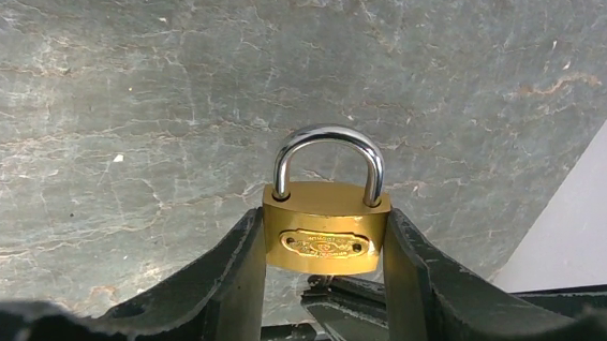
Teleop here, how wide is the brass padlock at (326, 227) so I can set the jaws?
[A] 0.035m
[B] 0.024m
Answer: A
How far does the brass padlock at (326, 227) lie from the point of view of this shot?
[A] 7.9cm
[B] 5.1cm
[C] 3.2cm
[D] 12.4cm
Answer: D
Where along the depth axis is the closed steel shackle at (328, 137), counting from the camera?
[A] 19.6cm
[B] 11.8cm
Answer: B
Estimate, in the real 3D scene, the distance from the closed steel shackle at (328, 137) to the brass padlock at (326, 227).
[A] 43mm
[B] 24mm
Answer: B
